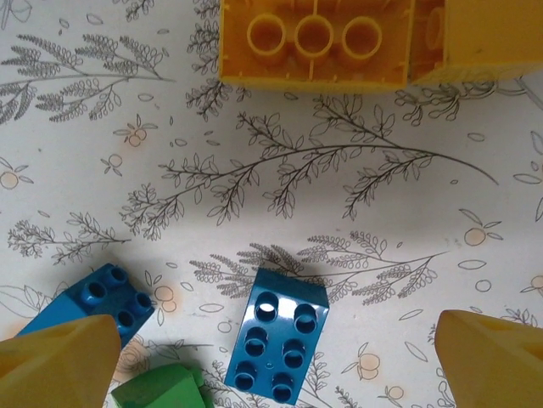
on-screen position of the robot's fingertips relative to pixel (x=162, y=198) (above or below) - Below.
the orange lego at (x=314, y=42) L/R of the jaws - Right.
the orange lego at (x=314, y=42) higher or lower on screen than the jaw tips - Higher.
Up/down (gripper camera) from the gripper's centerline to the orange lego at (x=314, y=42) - Up.
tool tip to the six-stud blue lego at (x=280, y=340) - 1.8 in.
